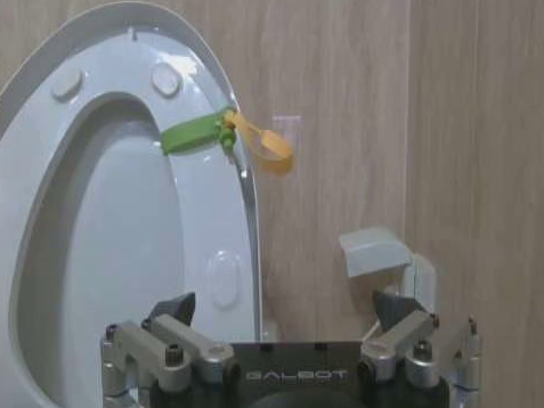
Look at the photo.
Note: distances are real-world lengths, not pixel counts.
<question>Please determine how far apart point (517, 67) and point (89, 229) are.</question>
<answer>around 53.8 centimeters</answer>
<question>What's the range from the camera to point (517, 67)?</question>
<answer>around 40.1 centimeters</answer>
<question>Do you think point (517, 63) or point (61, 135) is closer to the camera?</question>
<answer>point (517, 63)</answer>
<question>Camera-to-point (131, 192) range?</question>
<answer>around 48.6 centimeters</answer>
